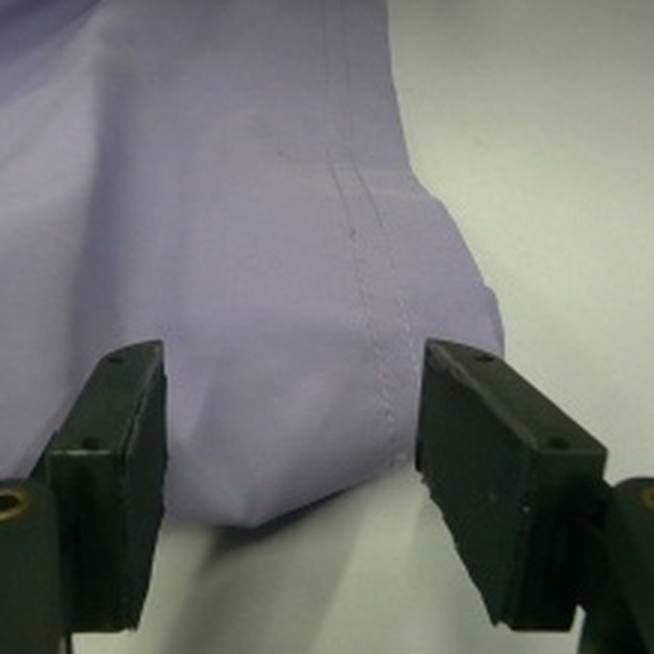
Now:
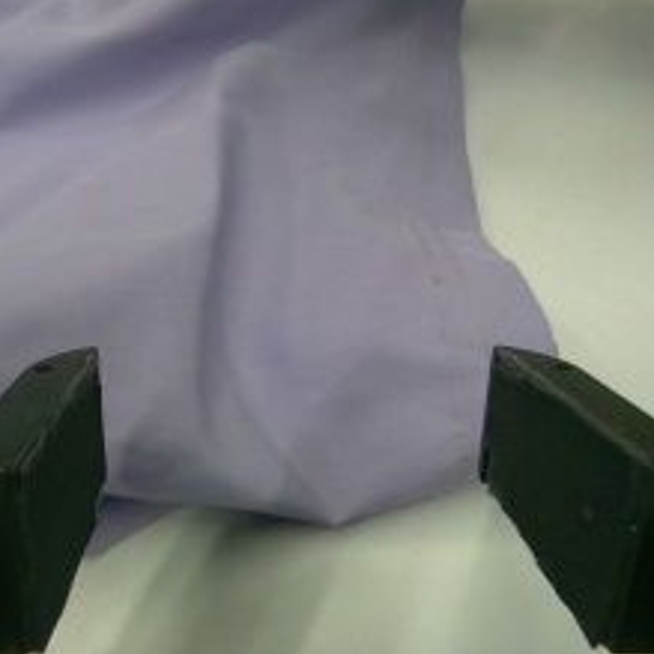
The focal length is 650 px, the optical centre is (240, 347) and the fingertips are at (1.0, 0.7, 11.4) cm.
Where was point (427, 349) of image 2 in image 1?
[343, 315]
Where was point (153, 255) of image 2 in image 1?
[14, 236]
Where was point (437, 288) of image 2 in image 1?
[354, 241]
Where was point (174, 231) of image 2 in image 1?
[40, 201]
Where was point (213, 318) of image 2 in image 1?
[97, 299]
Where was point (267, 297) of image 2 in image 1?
[164, 266]
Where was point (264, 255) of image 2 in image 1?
[159, 218]
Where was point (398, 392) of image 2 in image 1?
[314, 367]
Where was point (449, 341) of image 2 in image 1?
[368, 304]
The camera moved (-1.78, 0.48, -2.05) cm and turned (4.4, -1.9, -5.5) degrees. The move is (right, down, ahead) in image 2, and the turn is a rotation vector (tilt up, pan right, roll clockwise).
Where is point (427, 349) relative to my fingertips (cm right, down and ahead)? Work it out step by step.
Same point in image 1: (343, 315)
Lens distortion: small
Corrected for the turn = (343, 315) rotated by (-4.4, 1.9, 5.5) degrees = (365, 376)
Parallax in x = 365 - 427 = -62 px
Pixels from centre = 365 - 240 = 125 px
Depth = (focal length * move right - pixels from centre * move ahead) / parallax = (650 * (-1.78) - 125 * (-2.05)) / (-62) = (-1157 - (-256.25)) / (-62) = -900.75 / (-62) = 14.5 cm
Right of the camera = (x - centre x) * depth / focal length = (427 - 240) * 14.5 / 650 = 4.2 cm
Down from the camera = (y - centre y) * depth / focal length = (349 - 347) * 14.5 / 650 = 0.0 cm
Offset = (right, down, depth) - fingertips = (4.2, 0.0, 14.5) - (1.0, 0.7, 11.4) = (3.2, -0.7, 3.1) cm
Would closing now pinch that exact spot? no
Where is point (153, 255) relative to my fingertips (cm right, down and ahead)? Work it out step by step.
Same point in image 1: (14, 236)
Lens distortion: small
Corrected for the turn = (14, 236) rotated by (-4.4, 1.9, 5.5) degrees = (49, 268)
Parallax in x = 49 - 153 = -104 px
Pixels from centre = 49 - 240 = -191 px
Depth = (focal length * move right - pixels from centre * move ahead) / parallax = (650 * (-1.78) - (-191) * (-2.05)) / (-104) = (-1157 - 391.55) / (-104) = -1548.55 / (-104) = 14.9 cm
Right of the camera = (x - centre x) * depth / focal length = (153 - 240) * 14.9 / 650 = -2.0 cm
Down from the camera = (y - centre y) * depth / focal length = (255 - 347) * 14.9 / 650 = -2.1 cm
Offset = (right, down, depth) - fingertips = (-2.0, -2.1, 14.9) - (1.0, 0.7, 11.4) = (-3.0, -2.8, 3.5) cm
Would closing now pinch that exact spot? no
